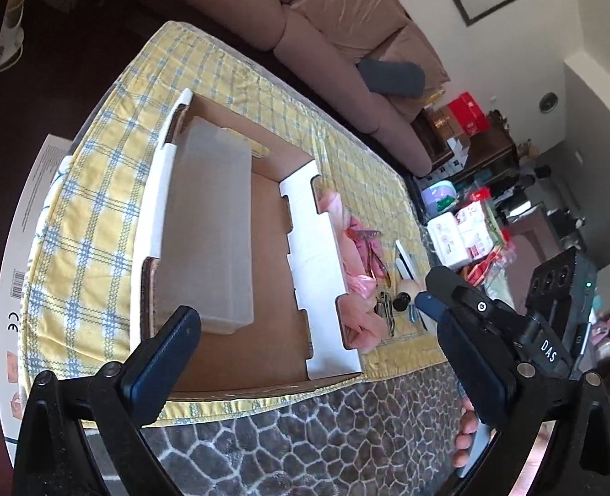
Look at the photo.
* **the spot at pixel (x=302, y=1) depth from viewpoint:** 38.0 inches
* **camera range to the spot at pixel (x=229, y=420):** 7.4 inches
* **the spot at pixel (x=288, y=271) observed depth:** 12.0 inches
